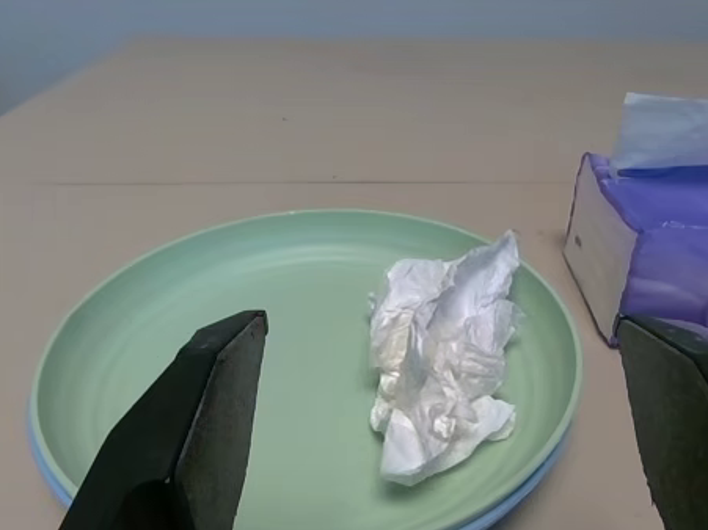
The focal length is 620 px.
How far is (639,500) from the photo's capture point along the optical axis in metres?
0.19

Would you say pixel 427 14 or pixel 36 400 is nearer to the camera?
pixel 36 400

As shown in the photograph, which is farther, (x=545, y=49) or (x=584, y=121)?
(x=545, y=49)

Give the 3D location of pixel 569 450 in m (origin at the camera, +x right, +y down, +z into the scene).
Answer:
(0.074, 0.064, 0.209)

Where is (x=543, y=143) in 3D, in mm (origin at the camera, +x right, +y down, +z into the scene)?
(159, -102, 508)

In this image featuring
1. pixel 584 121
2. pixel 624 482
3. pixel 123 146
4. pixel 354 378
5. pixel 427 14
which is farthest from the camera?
pixel 427 14

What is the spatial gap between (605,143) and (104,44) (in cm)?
112.6

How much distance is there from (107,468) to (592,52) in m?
0.93

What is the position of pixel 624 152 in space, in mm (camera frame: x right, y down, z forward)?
(116, -48, 258)

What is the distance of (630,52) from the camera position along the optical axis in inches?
34.08

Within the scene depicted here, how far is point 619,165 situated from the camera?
261 millimetres

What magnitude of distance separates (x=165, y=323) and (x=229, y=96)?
1.462ft

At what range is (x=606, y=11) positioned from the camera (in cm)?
118.6

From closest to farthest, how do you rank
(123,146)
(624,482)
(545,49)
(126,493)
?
1. (126,493)
2. (624,482)
3. (123,146)
4. (545,49)

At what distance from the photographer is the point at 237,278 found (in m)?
0.29

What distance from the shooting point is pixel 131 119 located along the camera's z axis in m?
0.58

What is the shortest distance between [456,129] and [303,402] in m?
0.38

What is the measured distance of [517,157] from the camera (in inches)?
18.75

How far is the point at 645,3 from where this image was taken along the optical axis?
1176 mm

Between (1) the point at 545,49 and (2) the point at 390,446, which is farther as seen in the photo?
(1) the point at 545,49

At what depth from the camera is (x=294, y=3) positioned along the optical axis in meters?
1.21

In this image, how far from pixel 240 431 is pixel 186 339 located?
0.511 feet

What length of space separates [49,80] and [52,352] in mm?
1335
